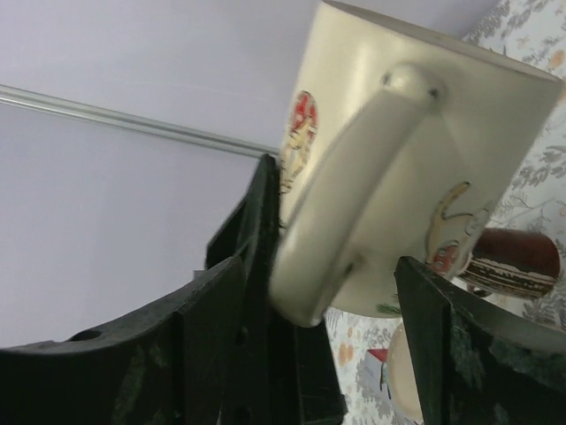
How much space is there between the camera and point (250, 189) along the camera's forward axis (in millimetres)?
185

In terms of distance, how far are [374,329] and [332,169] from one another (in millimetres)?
599

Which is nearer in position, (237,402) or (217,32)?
(237,402)

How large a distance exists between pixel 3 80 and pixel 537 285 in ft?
3.54

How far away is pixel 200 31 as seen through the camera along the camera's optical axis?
2.123ft

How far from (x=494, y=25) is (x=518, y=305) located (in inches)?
14.09

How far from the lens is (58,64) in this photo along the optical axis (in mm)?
807

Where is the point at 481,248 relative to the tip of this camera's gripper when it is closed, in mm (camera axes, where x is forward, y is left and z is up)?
(168, -158, -11)

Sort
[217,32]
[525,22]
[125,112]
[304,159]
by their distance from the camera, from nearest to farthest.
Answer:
1. [304,159]
2. [525,22]
3. [217,32]
4. [125,112]

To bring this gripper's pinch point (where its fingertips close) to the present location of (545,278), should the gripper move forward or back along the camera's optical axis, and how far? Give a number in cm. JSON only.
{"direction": "forward", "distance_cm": 16.9}

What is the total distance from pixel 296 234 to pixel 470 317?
5.2 cm

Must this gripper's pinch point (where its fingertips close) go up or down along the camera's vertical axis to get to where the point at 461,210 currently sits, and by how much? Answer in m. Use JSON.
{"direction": "up", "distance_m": 0.021}

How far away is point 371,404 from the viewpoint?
1.995ft

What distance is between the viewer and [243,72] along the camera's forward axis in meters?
0.72

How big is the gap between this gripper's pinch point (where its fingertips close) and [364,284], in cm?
2.1

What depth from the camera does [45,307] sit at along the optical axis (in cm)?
83.4

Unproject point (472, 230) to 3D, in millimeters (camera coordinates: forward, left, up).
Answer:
(144, -75, -7)

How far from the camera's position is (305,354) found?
0.573 feet

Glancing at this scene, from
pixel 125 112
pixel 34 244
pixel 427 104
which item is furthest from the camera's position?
pixel 125 112

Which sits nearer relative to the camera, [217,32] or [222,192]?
[217,32]

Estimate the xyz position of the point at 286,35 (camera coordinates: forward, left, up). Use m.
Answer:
(0.616, -0.008, 0.283)

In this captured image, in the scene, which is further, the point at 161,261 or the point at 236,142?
the point at 236,142

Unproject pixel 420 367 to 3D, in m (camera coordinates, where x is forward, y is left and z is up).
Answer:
(0.112, -0.042, -0.047)

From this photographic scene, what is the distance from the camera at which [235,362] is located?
165mm

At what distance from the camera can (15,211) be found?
87.6 centimetres

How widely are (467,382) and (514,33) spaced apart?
497mm

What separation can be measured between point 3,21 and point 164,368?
2.845ft
